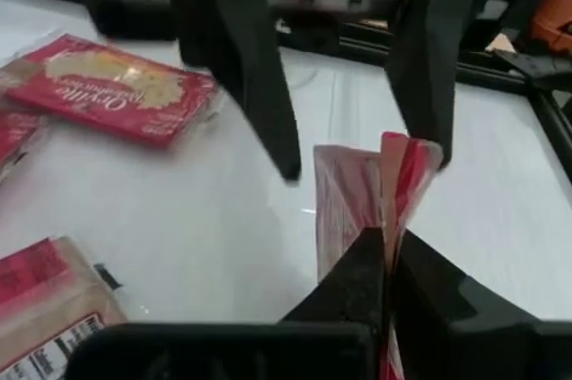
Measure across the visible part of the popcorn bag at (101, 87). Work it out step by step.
True span ≈ 15.9 cm
Edges: (11, 61), (203, 117)
Span in the image = sqrt((203 - 11)^2 + (117 - 61)^2) = 200 px
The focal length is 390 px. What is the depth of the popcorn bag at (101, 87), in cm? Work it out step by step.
Depth = focal length * true span / span in the image = 390 * 15.9 / 200 = 31.0 cm
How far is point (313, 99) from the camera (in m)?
0.400
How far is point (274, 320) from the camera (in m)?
0.239
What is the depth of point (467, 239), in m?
0.315
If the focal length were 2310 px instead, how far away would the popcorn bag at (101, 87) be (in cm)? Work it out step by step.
Depth = focal length * true span / span in the image = 2310 * 15.9 / 200 = 183.6 cm
